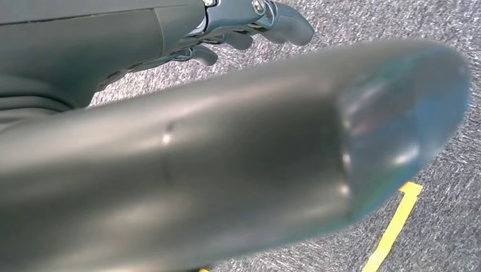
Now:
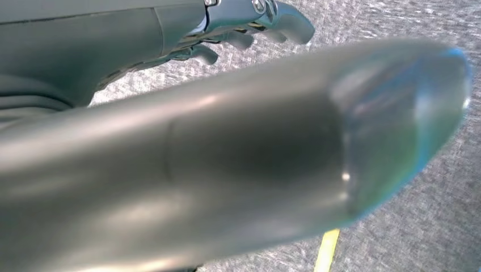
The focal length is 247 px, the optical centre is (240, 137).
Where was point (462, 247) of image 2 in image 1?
[465, 252]
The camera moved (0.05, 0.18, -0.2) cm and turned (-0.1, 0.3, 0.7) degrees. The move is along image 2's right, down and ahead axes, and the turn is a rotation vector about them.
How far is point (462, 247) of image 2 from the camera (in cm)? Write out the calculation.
In image 1: (465, 252)
Lens distortion: small
Corrected for the turn = (465, 252) rotated by (0.1, -0.3, -0.7) degrees = (464, 248)
Disparity in x = 464 - 462 = 2 px, too small to triangulate
Estimated depth: about 49.2 cm
